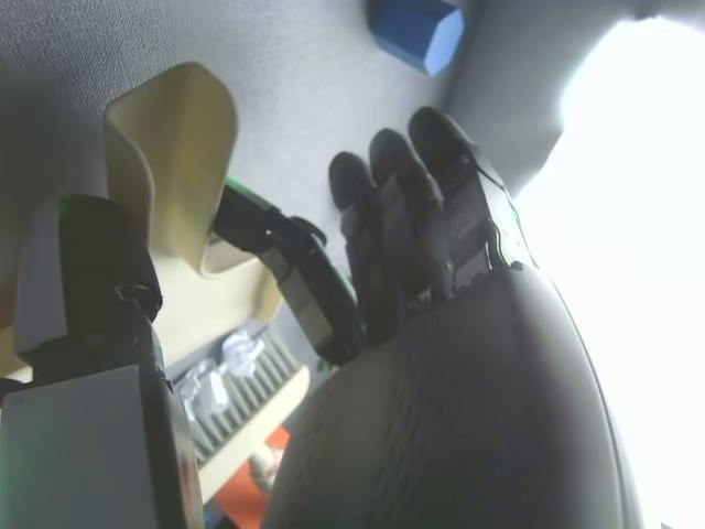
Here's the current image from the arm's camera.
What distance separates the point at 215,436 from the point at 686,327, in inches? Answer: 18.1
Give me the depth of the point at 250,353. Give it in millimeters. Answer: 281
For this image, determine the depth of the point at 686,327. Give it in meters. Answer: 0.365
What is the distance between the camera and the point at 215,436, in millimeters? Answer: 291
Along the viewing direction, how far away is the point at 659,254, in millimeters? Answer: 334
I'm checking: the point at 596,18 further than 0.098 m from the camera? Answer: Yes.
